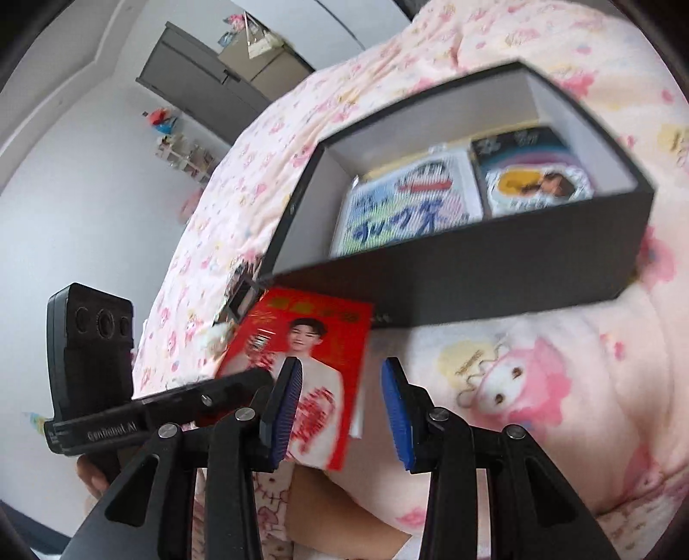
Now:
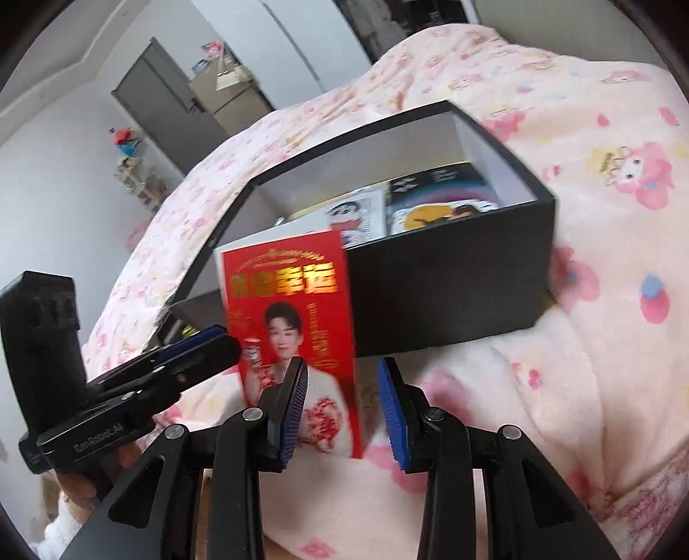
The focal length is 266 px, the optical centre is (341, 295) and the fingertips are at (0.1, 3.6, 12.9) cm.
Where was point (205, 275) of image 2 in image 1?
[289, 245]
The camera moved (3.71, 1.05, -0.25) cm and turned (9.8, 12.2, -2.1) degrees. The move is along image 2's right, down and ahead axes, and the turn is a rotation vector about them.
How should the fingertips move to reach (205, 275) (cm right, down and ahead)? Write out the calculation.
In image 1: (289, 245)
Lens distortion: too large to triangulate
Estimated depth ≈ 25.8 cm
Right of the camera ≈ -14.5 cm
Down from the camera ≈ -2.2 cm
Offset = (right, down, depth) - fingertips = (-14.5, -2.2, 25.8) - (0.1, 3.6, 12.9) = (-14.6, -5.8, 12.9) cm
Between the fingers? no
